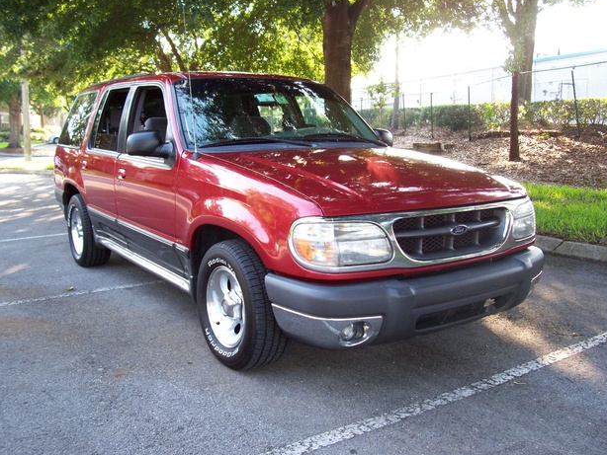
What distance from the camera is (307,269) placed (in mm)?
2891

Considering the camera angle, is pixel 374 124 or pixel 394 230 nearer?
pixel 394 230

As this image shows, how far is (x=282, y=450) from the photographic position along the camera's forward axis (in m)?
2.68

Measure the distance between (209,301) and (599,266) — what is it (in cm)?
422

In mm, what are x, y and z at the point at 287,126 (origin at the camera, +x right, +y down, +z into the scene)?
(-133, -819, 4470)

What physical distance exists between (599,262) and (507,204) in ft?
9.99

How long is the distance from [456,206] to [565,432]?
1303mm

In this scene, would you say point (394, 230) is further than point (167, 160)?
No

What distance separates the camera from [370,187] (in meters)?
3.11

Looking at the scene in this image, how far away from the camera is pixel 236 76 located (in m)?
4.60

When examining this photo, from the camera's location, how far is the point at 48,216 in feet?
32.3

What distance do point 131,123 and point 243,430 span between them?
3.05 meters

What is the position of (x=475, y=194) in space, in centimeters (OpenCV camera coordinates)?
(103, -20, 332)

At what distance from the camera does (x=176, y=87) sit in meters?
4.26

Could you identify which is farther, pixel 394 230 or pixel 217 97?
pixel 217 97

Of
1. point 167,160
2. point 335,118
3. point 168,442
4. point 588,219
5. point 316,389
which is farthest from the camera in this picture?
point 588,219

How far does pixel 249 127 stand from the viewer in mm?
4229

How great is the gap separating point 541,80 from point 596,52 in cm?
341

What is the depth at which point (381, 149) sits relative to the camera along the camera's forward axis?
4.34 meters

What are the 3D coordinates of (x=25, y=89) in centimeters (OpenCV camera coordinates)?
(-1174, -584, 2312)

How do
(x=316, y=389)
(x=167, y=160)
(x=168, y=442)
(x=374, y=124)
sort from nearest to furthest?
(x=168, y=442) → (x=316, y=389) → (x=167, y=160) → (x=374, y=124)

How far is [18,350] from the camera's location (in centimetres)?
388

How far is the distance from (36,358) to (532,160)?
1198 cm
